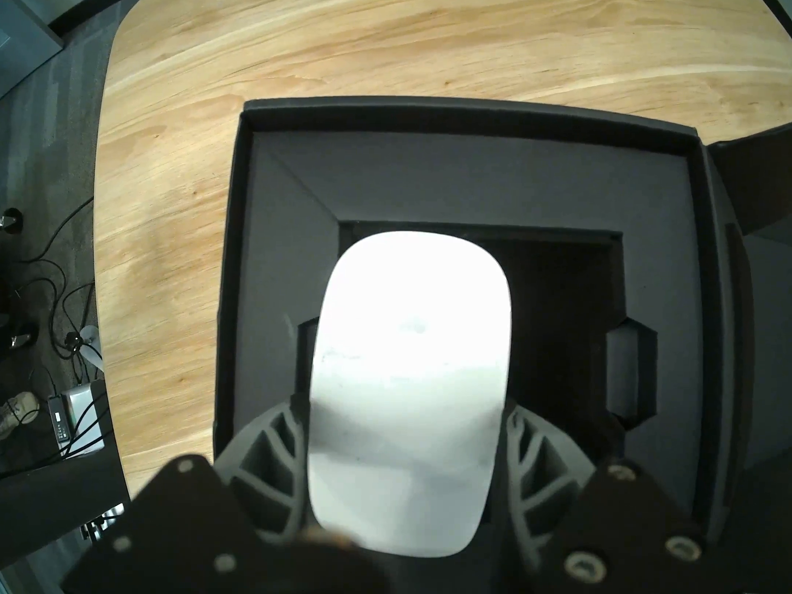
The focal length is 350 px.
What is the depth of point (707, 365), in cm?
14.1
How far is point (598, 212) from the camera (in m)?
0.148
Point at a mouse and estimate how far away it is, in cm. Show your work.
Location: (407, 380)
Opposite edges: (310, 380), (503, 405)
Span in the image = sqrt((503 - 310)^2 + (405 - 380)^2) = 195 px
Real span: about 5.6 cm
Depth = focal length * real span / span in the image = 350 * 5.6 / 195 = 10.1 cm
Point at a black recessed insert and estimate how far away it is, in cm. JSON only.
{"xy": [294, 188], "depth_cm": 14.7}
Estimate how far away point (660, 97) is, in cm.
31.1
